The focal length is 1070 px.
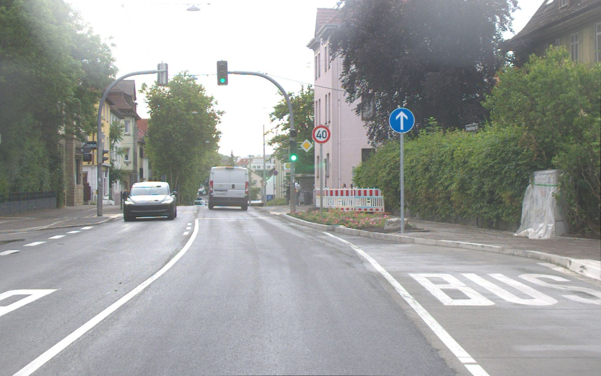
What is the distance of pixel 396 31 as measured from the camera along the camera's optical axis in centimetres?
4509

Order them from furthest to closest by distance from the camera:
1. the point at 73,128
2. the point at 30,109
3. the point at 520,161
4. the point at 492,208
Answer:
the point at 73,128 > the point at 30,109 > the point at 492,208 > the point at 520,161

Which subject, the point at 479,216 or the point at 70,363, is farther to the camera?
the point at 479,216

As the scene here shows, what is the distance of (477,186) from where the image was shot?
92.1ft

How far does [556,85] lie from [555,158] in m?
1.84

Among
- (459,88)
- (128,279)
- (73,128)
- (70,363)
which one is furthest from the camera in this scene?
(73,128)

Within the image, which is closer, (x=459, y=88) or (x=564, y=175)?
(x=564, y=175)

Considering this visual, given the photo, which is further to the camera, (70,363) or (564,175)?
(564,175)

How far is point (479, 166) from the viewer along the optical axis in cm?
2830

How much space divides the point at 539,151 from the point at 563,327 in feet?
46.4

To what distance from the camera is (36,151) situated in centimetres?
5204

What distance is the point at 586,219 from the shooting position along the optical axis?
75.7ft

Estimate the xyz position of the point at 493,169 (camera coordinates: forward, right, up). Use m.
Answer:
(26.79, 4.86, 0.37)

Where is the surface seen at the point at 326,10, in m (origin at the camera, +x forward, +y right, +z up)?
(66.36, 1.71, 10.64)

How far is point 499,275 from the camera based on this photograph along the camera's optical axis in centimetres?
1623

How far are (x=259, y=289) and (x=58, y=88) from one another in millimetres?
35500

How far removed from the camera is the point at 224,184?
5488 centimetres

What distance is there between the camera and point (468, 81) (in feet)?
140

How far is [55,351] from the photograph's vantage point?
353 inches

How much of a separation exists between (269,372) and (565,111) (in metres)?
17.1

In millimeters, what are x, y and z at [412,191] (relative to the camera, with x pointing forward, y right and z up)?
(37288, 3973, -265)

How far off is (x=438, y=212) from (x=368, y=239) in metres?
9.31

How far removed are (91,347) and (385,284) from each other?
613cm
